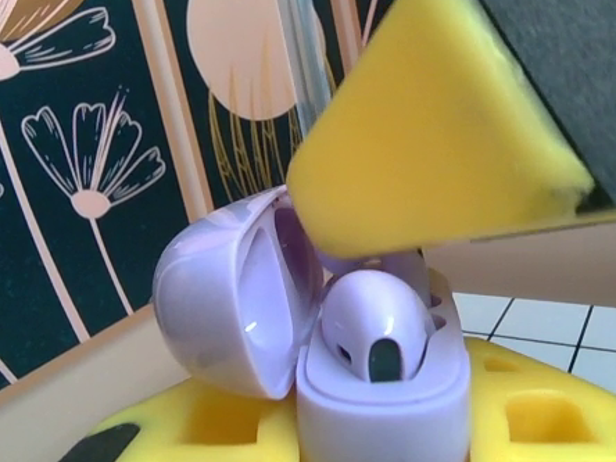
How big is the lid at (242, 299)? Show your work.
True span ≈ 2.5 cm
Opposite edges: (202, 218), (287, 392)
Span in pixels = √((287 − 202)² + (392 − 218)²) = 194 px
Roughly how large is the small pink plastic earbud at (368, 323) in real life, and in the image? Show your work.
True span ≈ 1.4 cm
Opposite edges: (325, 301), (424, 351)
Span in pixels = √((424 − 325)² + (351 − 301)²) = 111 px
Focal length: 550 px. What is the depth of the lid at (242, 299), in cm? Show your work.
Distance from the camera = focal length × true span / span in pixels = 550 × 2.5 / 194 = 7.1 cm
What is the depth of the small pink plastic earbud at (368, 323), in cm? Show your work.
Distance from the camera = focal length × true span / span in pixels = 550 × 1.4 / 111 = 6.9 cm
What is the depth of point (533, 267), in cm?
78.3
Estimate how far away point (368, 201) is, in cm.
7.3
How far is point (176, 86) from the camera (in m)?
0.681
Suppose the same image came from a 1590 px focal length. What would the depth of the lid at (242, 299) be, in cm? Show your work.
Distance from the camera = focal length × true span / span in pixels = 1590 × 2.5 / 194 = 20.5 cm
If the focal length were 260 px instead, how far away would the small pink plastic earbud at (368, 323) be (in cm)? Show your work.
Distance from the camera = focal length × true span / span in pixels = 260 × 1.4 / 111 = 3.3 cm
